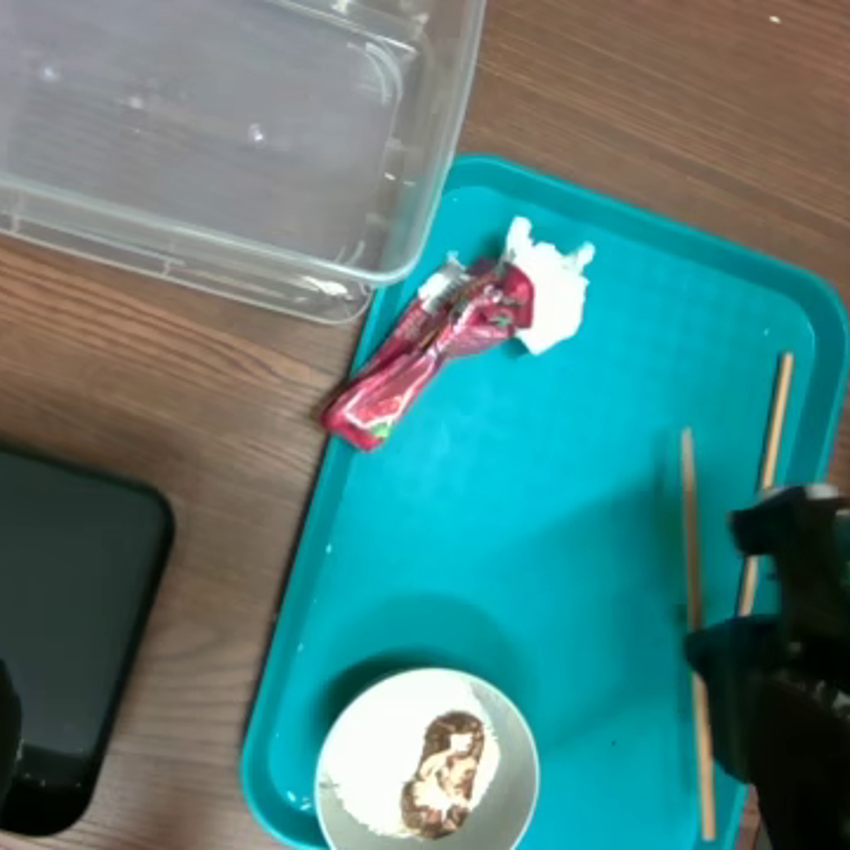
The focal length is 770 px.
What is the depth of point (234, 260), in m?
0.39
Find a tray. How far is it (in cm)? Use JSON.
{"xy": [492, 551], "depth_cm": 46.1}
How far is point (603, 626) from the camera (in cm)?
47.1
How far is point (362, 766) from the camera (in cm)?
42.8
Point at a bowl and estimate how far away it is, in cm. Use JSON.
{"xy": [371, 747], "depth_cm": 42.9}
